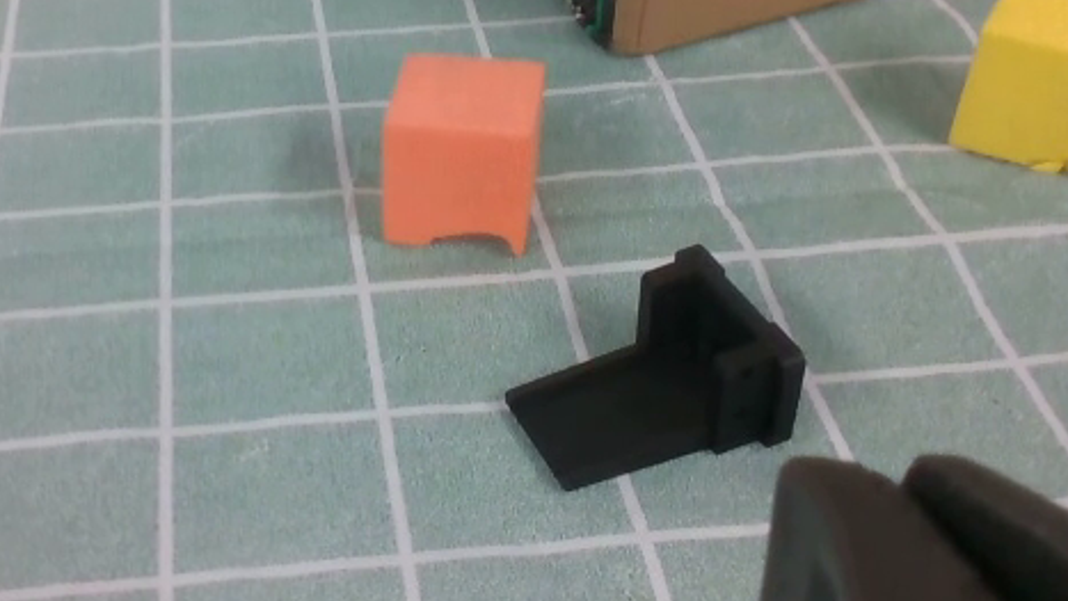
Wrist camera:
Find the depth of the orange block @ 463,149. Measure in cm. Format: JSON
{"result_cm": 33.0}
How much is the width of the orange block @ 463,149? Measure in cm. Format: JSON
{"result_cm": 3.7}
